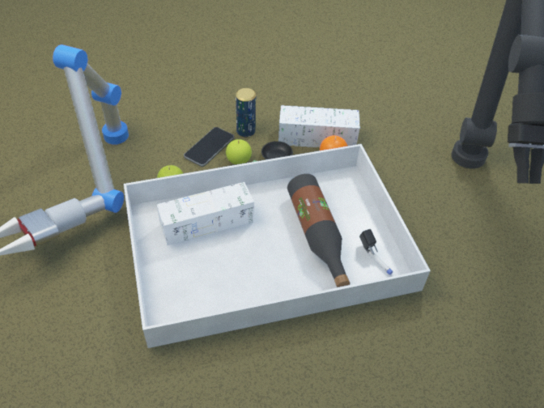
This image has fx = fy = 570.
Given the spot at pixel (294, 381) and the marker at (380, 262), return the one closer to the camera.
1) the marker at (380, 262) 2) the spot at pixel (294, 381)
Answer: 2) the spot at pixel (294, 381)
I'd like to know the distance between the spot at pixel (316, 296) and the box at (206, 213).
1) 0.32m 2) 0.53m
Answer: 1) 0.32m
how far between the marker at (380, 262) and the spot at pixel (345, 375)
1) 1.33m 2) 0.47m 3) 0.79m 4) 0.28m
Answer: 4) 0.28m
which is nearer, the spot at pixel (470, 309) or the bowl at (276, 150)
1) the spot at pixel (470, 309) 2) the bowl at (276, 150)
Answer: 1) the spot at pixel (470, 309)
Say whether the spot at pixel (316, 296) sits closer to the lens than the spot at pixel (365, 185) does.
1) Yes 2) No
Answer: 1) Yes
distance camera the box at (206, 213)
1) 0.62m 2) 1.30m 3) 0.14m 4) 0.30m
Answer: 2) 1.30m
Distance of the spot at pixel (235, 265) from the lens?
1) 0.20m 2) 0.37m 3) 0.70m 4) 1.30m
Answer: 4) 1.30m
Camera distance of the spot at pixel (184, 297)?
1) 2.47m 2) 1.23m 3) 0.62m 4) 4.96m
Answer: 2) 1.23m
